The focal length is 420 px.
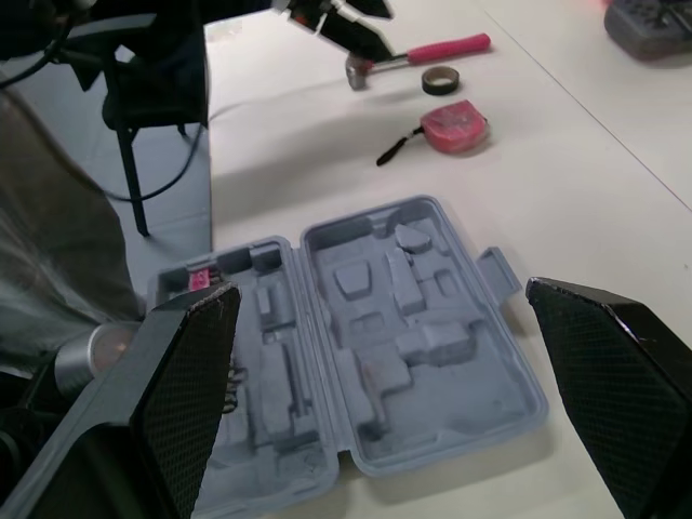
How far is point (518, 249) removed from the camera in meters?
0.331

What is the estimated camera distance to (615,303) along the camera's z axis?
75 mm

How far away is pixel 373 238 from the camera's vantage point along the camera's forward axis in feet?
1.161

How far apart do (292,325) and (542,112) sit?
0.328 metres

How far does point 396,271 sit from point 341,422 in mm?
118

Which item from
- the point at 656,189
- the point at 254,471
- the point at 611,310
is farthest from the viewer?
the point at 656,189

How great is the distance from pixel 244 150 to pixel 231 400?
0.925 feet

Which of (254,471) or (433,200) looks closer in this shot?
(254,471)

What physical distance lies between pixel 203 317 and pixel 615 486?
78mm

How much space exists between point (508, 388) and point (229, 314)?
0.221 m

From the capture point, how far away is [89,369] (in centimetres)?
37.7

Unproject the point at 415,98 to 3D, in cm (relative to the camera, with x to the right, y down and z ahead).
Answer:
(7.5, -17.7, 47.2)

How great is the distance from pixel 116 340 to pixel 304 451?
255mm

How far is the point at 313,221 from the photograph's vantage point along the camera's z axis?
0.384 metres

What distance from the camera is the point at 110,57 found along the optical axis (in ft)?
3.276

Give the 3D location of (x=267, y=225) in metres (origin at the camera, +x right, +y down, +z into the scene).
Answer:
(-0.074, -0.031, 0.390)

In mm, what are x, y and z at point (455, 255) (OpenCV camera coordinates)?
(81, -2, 322)

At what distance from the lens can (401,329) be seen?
0.299 metres

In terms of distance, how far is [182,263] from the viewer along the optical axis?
351 millimetres

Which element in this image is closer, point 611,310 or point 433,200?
point 611,310

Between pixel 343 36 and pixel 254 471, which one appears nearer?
pixel 254 471

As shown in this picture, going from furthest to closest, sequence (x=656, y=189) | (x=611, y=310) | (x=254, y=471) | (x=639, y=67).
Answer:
(x=639, y=67) > (x=656, y=189) > (x=254, y=471) > (x=611, y=310)

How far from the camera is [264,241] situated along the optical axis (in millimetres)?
348
